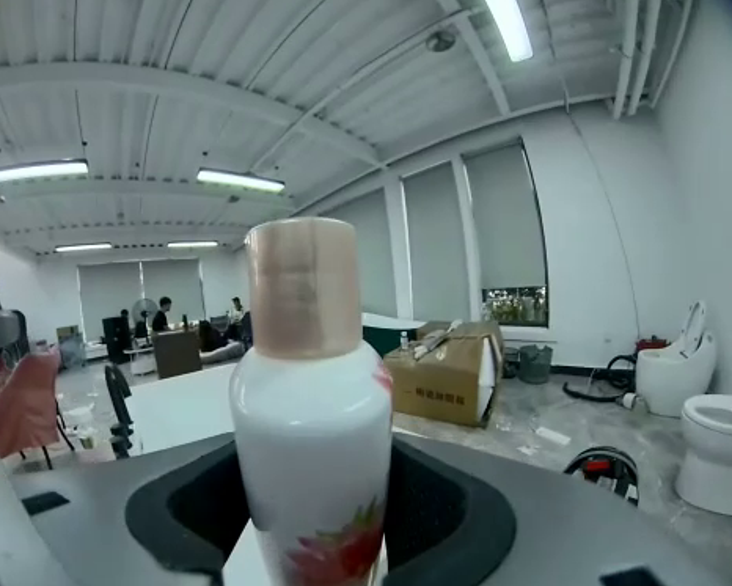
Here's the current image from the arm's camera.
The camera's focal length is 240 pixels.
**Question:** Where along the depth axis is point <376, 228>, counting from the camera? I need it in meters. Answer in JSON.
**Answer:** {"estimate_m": 3.649}

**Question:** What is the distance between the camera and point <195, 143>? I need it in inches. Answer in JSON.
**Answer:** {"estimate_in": 82.6}

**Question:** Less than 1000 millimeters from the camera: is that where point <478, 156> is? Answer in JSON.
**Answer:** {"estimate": false}

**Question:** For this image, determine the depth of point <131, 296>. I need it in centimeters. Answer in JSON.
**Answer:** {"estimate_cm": 424.3}

